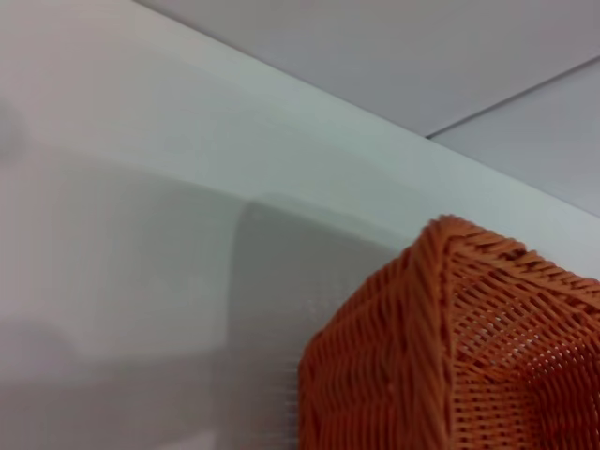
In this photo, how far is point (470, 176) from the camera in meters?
0.449

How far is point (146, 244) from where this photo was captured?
9.65 inches

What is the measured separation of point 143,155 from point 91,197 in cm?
3.4

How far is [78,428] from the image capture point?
0.206 meters

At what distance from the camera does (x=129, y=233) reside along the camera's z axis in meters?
0.241

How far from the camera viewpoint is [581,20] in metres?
0.307

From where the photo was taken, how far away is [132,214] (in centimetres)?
24.5

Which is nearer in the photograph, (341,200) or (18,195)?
(18,195)

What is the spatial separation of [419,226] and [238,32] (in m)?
0.172

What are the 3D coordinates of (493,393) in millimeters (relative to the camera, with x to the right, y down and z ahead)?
(116, 96, 335)

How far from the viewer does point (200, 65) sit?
0.296 meters

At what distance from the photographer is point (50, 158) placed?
22.9cm

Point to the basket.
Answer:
[449, 357]

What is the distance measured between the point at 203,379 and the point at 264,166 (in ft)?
0.385

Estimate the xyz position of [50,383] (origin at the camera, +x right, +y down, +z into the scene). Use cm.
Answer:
(-8.6, 5.5, 20.4)

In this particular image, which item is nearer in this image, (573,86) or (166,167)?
(166,167)

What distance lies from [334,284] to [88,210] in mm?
138

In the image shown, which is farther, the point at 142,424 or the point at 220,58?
the point at 220,58
